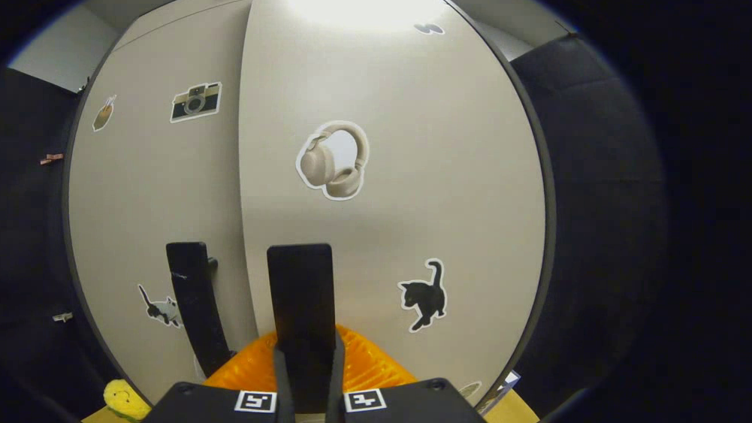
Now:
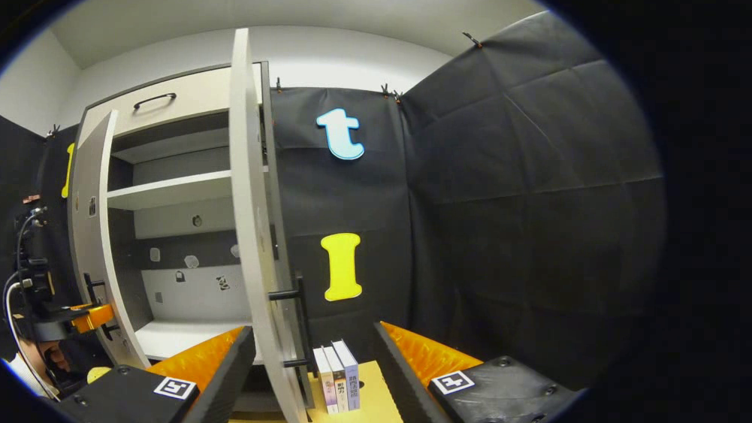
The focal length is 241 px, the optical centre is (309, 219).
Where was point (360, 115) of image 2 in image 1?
hidden
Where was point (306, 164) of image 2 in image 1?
hidden
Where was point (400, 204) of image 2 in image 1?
hidden
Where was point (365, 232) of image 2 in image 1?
hidden
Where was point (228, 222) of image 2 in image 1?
hidden
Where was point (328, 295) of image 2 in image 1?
hidden
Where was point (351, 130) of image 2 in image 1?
hidden
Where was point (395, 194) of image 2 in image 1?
hidden
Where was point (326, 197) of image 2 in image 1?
hidden
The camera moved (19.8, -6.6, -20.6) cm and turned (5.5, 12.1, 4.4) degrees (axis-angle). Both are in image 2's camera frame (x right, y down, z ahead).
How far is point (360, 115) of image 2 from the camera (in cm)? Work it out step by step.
Same point in image 1: hidden, so can't triangulate
Depth ≈ 100.1 cm
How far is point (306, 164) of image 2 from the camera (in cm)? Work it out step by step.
Same point in image 1: hidden, so can't triangulate
Depth ≈ 91.5 cm
